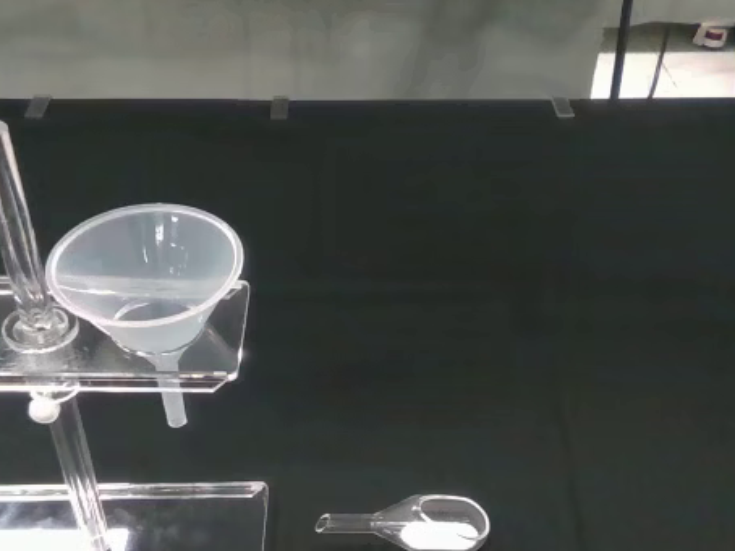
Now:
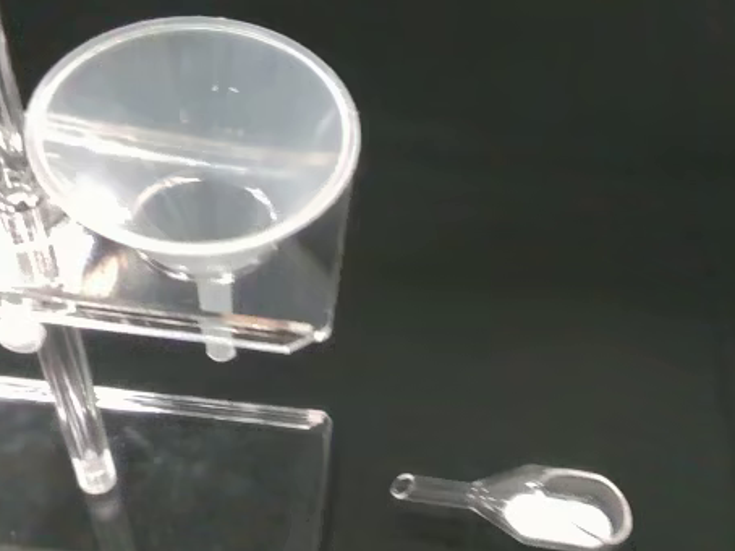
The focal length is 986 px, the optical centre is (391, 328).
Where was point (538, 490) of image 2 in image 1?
[422, 514]
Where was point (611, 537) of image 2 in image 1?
[476, 539]
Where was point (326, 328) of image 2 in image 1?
[235, 372]
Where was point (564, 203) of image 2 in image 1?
[435, 323]
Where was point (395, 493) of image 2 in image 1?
[318, 529]
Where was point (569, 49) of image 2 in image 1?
[434, 217]
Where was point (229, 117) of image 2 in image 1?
[168, 262]
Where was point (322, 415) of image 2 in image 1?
[262, 485]
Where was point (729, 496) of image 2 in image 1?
[565, 509]
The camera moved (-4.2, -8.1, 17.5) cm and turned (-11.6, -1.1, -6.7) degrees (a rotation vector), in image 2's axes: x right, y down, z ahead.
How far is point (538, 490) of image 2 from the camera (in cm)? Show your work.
Match in image 1: (422, 514)
Lens distortion: small
With the camera's turn undone = (422, 514) rotated by (11.6, 1.1, 6.7) degrees = (430, 316)
Disparity in y = 316 − 490 = -174 px
Pixels from centre = 316 − 328 = -12 px
Depth = (focal length × move down − pixels from centre × move ahead) / disparity = (986 × (-8.1) − (-12) × 17.5) / (-174) = (-7986.6 − (-210)) / (-174) = -7776.6 / (-174) = 44.7 cm
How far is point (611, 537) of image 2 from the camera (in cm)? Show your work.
Match in image 1: (476, 539)
Lens distortion: small
With the camera's turn undone = (476, 539) rotated by (11.6, 1.1, 6.7) degrees = (480, 346)
Disparity in y = 346 − 537 = -191 px
Pixels from centre = 346 − 328 = 18 px
Depth = (focal length × move down − pixels from centre × move ahead) / disparity = (986 × (-8.1) − 18 × 17.5) / (-191) = (-7986.6 − 315) / (-191) = -8301.6 / (-191) = 43.5 cm
